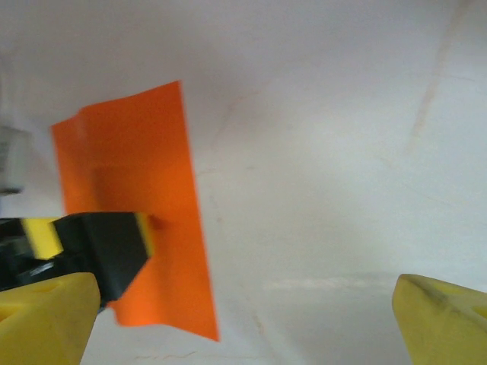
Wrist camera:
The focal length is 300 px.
Right now, the sheet seen at (168,258) is 0.165 m from the gripper tips.
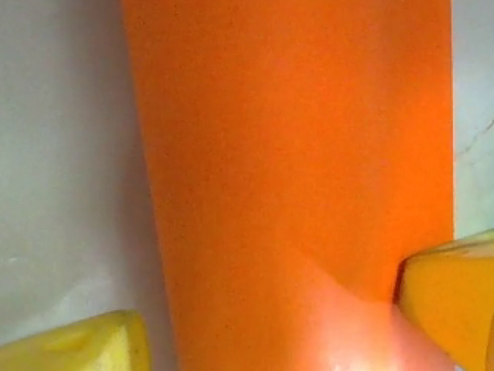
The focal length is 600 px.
Right now, the paper seen at (277,58) is 0.050 m from the gripper tips.
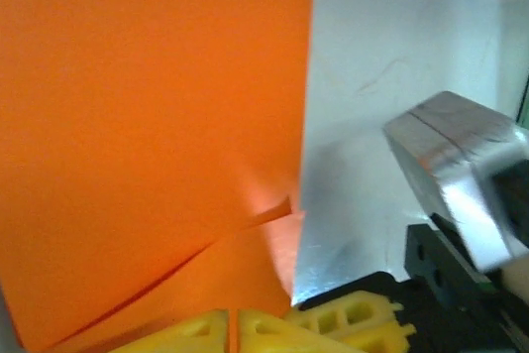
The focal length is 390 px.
Right now, the orange paper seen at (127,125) is 0.054 m from the gripper tips.
